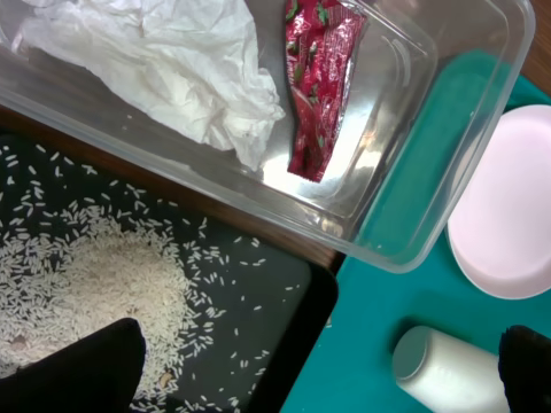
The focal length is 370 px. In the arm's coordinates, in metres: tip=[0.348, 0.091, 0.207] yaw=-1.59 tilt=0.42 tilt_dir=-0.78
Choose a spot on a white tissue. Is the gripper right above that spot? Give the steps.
White tissue: pixel (168, 49)
Going straight down, the gripper lands at: (243, 210)
Error right in the image ≈ -0.047 m
Error up in the image ≈ 0.108 m
Image right, in the arm's axes = (cos(yaw), sin(yaw)) = (cos(-1.59), sin(-1.59)) = (-0.019, -1.000)
Image up, in the arm's axes = (-sin(yaw), cos(yaw)) = (1.000, -0.019)
Move = error right · image right + error up · image up = -0.047 · (-0.019, -1.000) + 0.108 · (1.000, -0.019) = (0.109, 0.045) m
New position = tip + move = (0.348, 0.091) + (0.109, 0.045) = (0.457, 0.136) m
Length of the move = √(0.109² + 0.045²) = 0.118 m
Lined up (within 0.02 m)? 0.118 ≥ 0.02, so no
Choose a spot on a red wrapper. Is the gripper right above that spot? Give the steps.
Red wrapper: pixel (324, 23)
Going straight down, the gripper lands at: (243, 210)
Error right in the image ≈ 0.054 m
Error up in the image ≈ 0.133 m
Image right, in the arm's axes = (cos(yaw), sin(yaw)) = (cos(-1.59), sin(-1.59)) = (-0.019, -1.000)
Image up, in the arm's axes = (-sin(yaw), cos(yaw)) = (1.000, -0.019)
Move = error right · image right + error up · image up = 0.054 · (-0.019, -1.000) + 0.133 · (1.000, -0.019) = (0.132, -0.057) m
New position = tip + move = (0.348, 0.091) + (0.132, -0.057) = (0.480, 0.034) m
Length of the move = √(0.132² + (-0.057)²) = 0.144 m
Lined up (within 0.02 m)? 0.144 ≥ 0.02, so no
